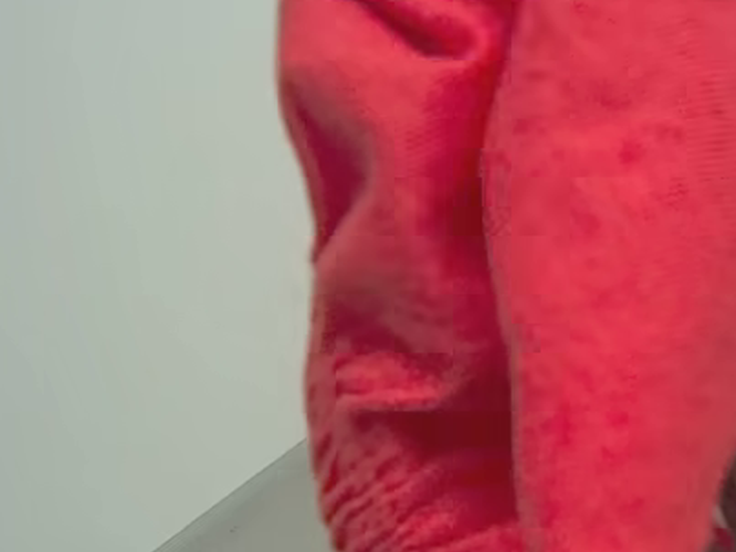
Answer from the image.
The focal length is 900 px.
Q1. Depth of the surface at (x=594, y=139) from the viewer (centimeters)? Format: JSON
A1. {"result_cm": 8.0}

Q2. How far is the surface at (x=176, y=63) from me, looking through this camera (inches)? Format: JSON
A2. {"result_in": 32.8}

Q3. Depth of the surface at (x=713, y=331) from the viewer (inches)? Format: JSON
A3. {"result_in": 2.9}

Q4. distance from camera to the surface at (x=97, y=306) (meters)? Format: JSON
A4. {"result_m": 0.817}

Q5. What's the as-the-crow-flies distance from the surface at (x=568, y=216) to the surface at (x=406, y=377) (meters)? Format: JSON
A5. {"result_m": 0.028}

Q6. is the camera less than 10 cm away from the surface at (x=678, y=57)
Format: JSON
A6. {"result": true}

